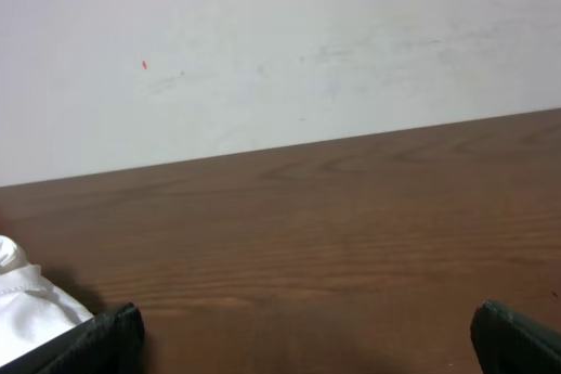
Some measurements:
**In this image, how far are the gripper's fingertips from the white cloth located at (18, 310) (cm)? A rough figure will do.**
About 21 cm.

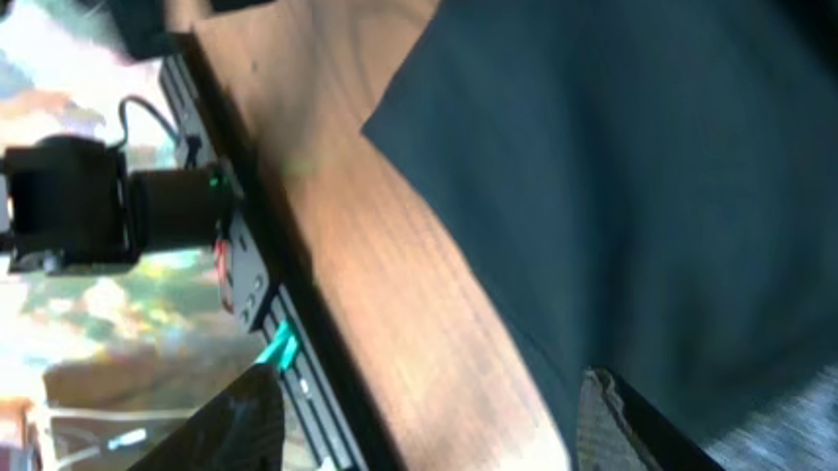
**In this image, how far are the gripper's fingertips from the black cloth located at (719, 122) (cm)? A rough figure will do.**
About 16 cm.

